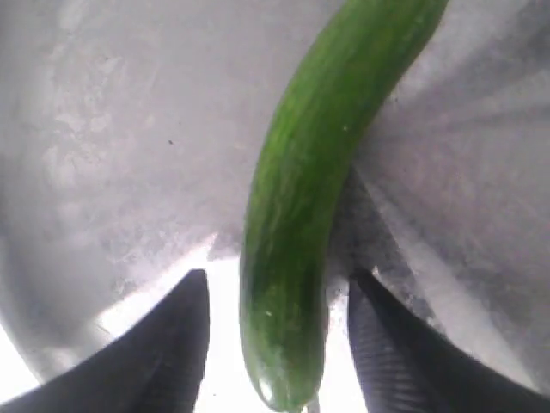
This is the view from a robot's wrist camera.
[INFO] spatial distance the surface at 311,342 to the surface at 421,333: 1.4 in.
[INFO] depth reading for the surface at 467,235: 4.8 in.
[INFO] further back: the surface at 339,394 or the surface at 362,91: The surface at 339,394.
[INFO] 3D distance between the surface at 467,235 and the surface at 362,91: 2.2 in.
[INFO] measured distance the surface at 339,394 to the surface at 174,325: 3.0 in.
[INFO] viewer distance to the surface at 270,368: 4.3 in.
